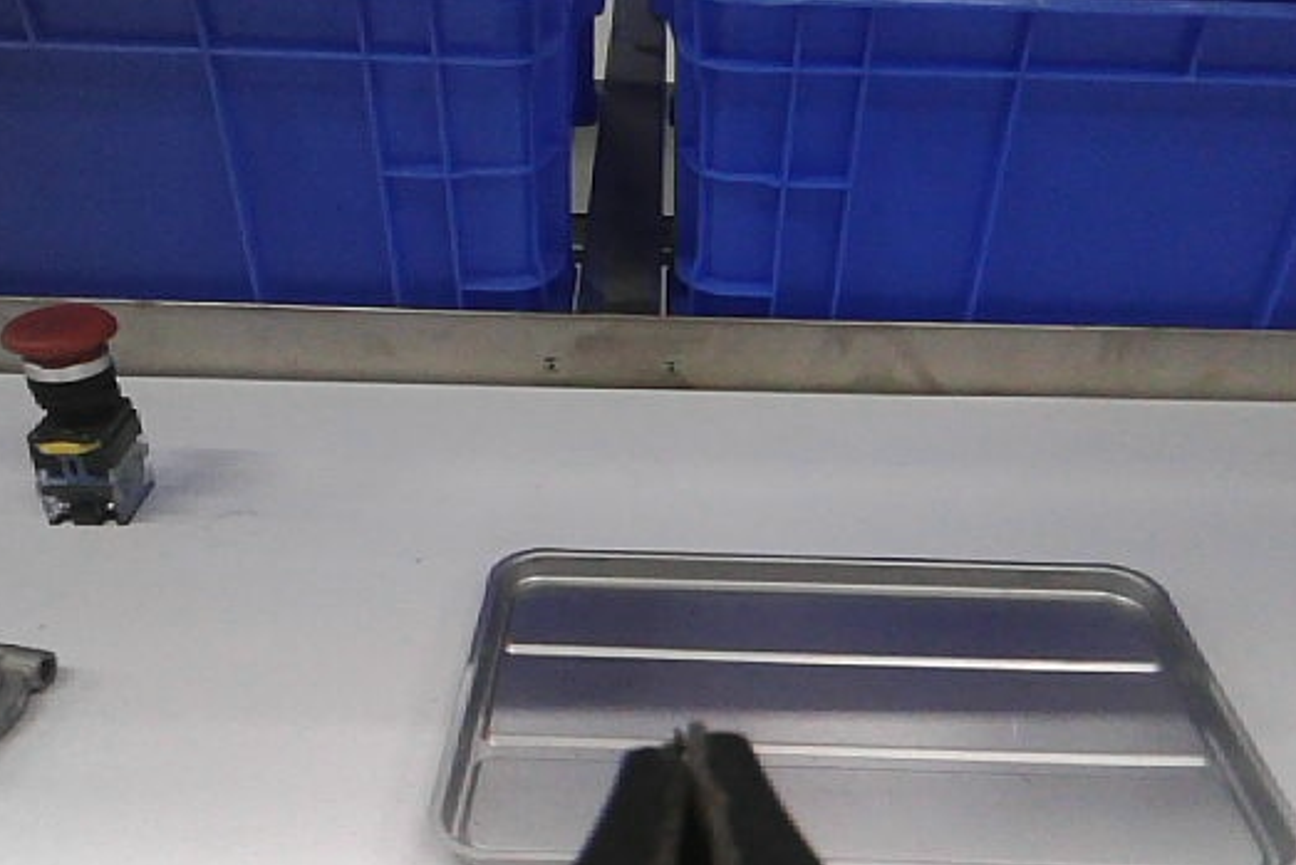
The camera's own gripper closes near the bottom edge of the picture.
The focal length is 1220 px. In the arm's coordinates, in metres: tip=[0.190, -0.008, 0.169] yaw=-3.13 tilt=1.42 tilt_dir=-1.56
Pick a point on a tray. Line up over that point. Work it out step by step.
Tray: at (873, 814)
Where the gripper would land: below the picture
Gap right in the picture ≈ 0.052 m
Gap up in the picture ≈ 0.171 m
Picture right, in the arm's axes = (cos(yaw), sin(yaw)) = (cos(-3.13), sin(-3.13)) = (-1.000, -0.012)
Picture up, in the arm's axes = (-sin(yaw), cos(yaw)) = (0.012, -1.000)
Move = gap right × picture right + gap up × picture up = 0.052 × (-1.000, -0.012) + 0.171 × (0.012, -1.000) = (-0.050, -0.172) m
Target = tip + move = (0.190, -0.008) + (-0.050, -0.172) = (0.140, -0.180) m
Length of the move = √((-0.050)² + (-0.172)²) = 0.179 m
Lined up already (within 0.02 m)? 0.179 ≥ 0.02, so no
